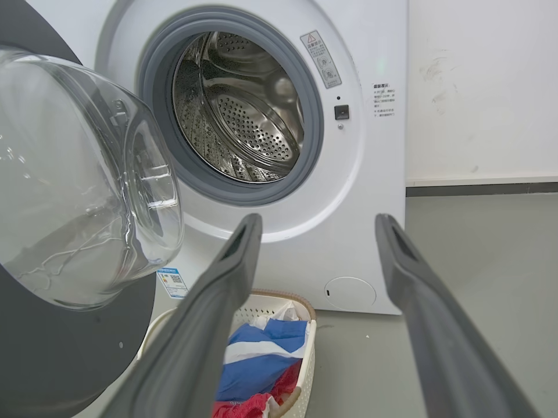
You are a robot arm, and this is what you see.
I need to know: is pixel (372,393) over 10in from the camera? yes
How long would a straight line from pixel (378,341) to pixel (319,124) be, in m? approx 0.479m
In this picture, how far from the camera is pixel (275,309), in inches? It's about 23.8in away.
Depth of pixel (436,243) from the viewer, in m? Around 0.825m.
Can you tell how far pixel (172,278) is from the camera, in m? 0.772m from the camera.
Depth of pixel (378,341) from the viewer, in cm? About 61.0cm.
